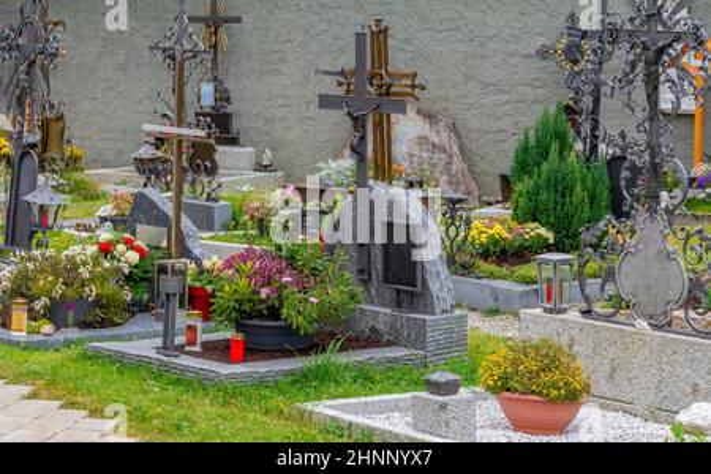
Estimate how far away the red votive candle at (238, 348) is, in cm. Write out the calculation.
Edges: (237, 333), (236, 363)
Actual size ≈ 20.4 cm
Apparent size = √((237 − 236)² + (363 − 333)²) = 30 px
Focal length ≈ 1510 px
Distance from the camera = focal length × actual size / apparent size = 1510 × 20.4 / 30 = 1026.8 cm
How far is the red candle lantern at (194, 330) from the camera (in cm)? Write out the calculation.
Edges: (194, 310), (192, 351)
Actual size ≈ 29.4 cm
Apparent size = √((194 − 192)² + (351 − 310)²) = 41 px
Distance from the camera = focal length × actual size / apparent size = 1510 × 29.4 / 41 = 1082.8 cm
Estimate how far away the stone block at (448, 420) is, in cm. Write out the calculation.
Edges: (411, 416), (477, 416)
Actual size ≈ 37.0 cm
Apparent size = 477 − 411 = 66 px
Distance from the camera = focal length × actual size / apparent size = 1510 × 37.0 / 66 = 846.5 cm
